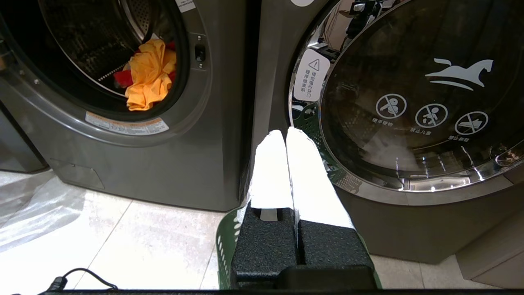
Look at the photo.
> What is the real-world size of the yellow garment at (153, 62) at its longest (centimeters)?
Roughly 20.2 centimeters.
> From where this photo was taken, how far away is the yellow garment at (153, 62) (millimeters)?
Roughly 740 millimeters.
